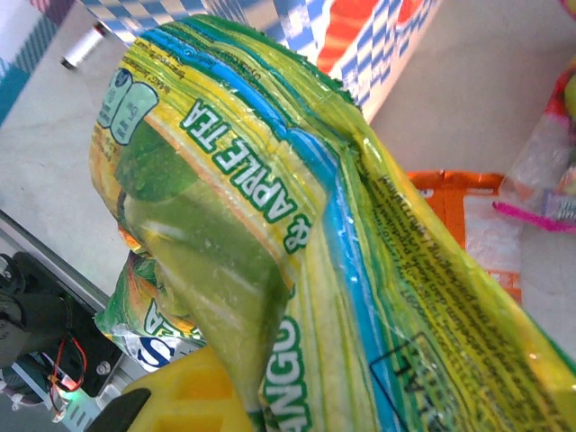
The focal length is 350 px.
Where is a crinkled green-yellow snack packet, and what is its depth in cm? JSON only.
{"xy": [346, 315], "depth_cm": 5.6}
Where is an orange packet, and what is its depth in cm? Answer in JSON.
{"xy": [459, 195], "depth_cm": 29.4}
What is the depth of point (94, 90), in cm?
45.1
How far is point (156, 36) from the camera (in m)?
0.081
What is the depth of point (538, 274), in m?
0.298
